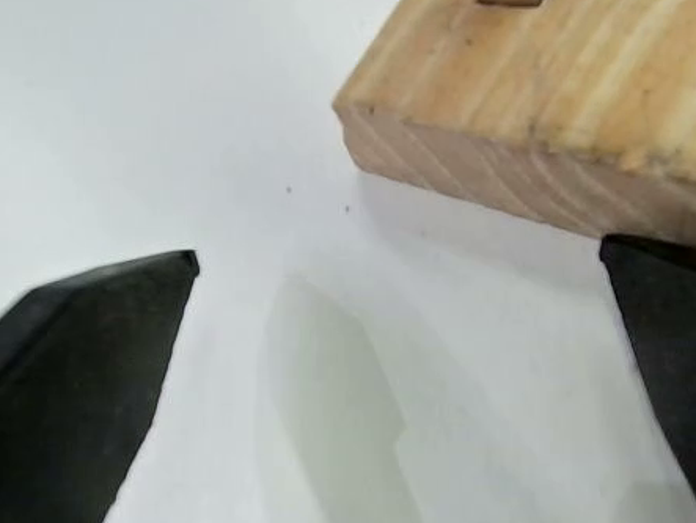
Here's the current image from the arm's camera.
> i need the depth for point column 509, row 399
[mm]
Looks like 96 millimeters.
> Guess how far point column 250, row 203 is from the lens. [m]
About 0.144 meters.
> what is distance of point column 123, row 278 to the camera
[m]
About 0.076 meters from the camera.
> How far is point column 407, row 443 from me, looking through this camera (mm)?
Around 99 millimeters.
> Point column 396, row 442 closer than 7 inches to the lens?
Yes
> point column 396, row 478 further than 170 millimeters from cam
No
